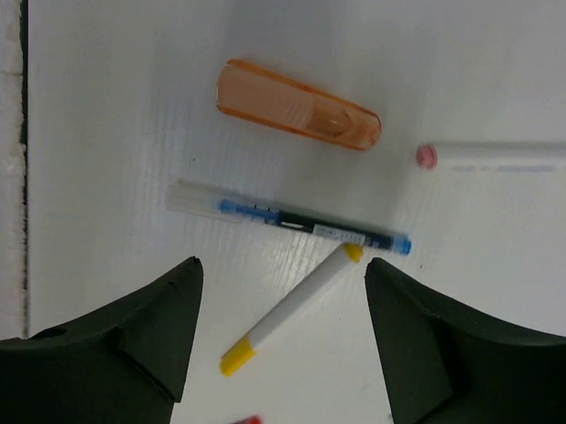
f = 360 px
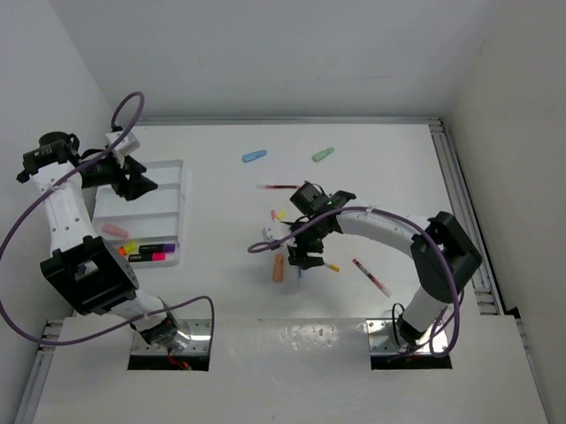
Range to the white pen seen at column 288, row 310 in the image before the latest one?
21.9 cm.
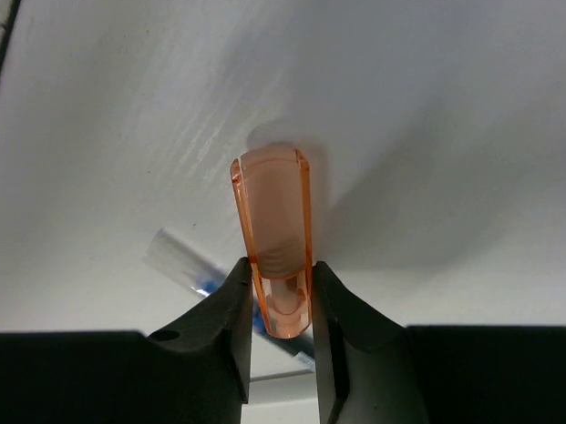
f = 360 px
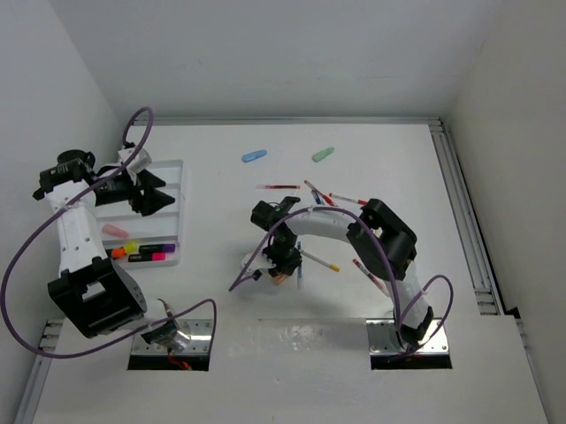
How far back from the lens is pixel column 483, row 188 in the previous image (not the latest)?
12.5 cm.
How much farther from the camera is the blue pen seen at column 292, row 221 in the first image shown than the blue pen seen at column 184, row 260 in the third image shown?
3.8 cm.
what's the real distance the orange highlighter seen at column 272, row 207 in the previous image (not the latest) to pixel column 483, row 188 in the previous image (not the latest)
7.5 cm.
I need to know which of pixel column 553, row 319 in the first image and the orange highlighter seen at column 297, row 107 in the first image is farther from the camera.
Pixel column 553, row 319 in the first image.
